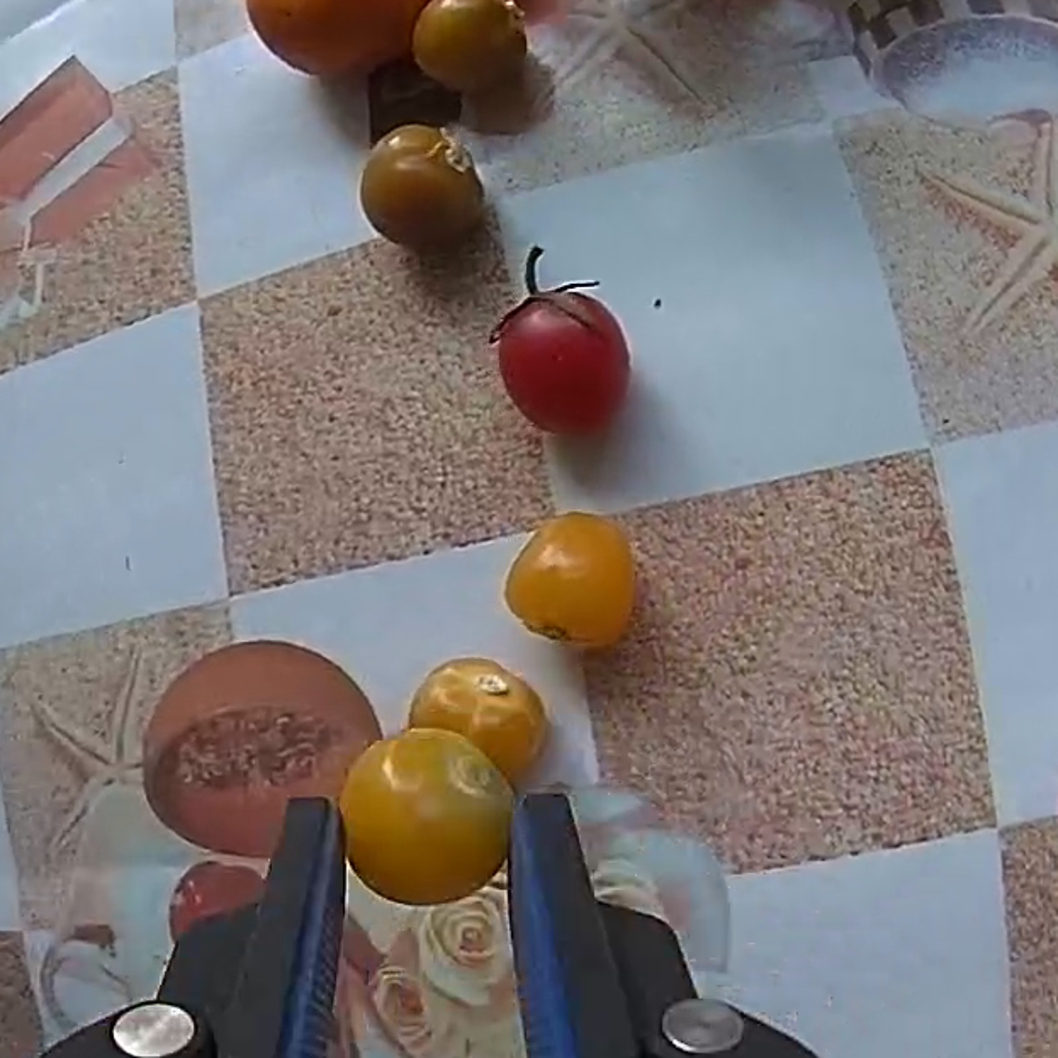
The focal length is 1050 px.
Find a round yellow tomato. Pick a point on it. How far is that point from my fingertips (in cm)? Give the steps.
Where the fingertips would meet: at (427, 857), depth ≈ 12.9 cm
Round yellow tomato: at (422, 800), depth ≈ 12.3 cm
Forward = object depth − fingertip depth = 12.3 − 12.9 = -0.6 cm
Right of the fingertips ≈ -0.1 cm
Down from the fingertips ≈ -0.9 cm
Total distance = √(forward² + right² + down²) = √((-0.6)² + (-0.1)² + (-0.9)²) = 1.1 cm
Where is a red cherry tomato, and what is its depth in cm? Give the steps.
Location: (562, 347)
Edge pixels: (507, 314), (622, 399)
Span in pixels = √((622 − 507)² + (399 − 314)²) = 143 px
Actual span ≈ 2.3 cm
Depth = focal length × actual span / span in pixels = 1050 × 2.3 / 143 = 16.9 cm
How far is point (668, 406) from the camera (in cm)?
17.5
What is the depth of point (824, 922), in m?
0.16
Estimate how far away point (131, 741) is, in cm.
20.6
